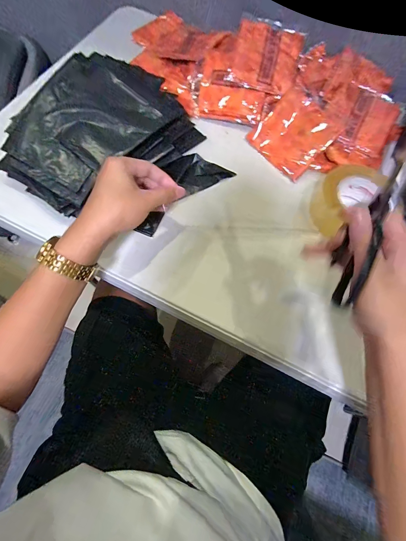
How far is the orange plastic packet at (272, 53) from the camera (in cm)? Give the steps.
Opposite edges: (234, 46), (297, 66)
Actual span: about 12.2 cm
Apparent span = sqrt((297 - 234)^2 + (66 - 46)^2) = 66 px
Focal length: about 270 px
Distance from the camera = focal length * actual span / apparent span = 270 * 12.2 / 66 = 49.9 cm
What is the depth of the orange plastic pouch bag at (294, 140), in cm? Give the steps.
Opposite edges: (321, 104), (268, 162)
Actual span: about 14.3 cm
Apparent span = sqrt((321 - 268)^2 + (162 - 104)^2) = 79 px
Distance from the camera = focal length * actual span / apparent span = 270 * 14.3 / 79 = 48.9 cm
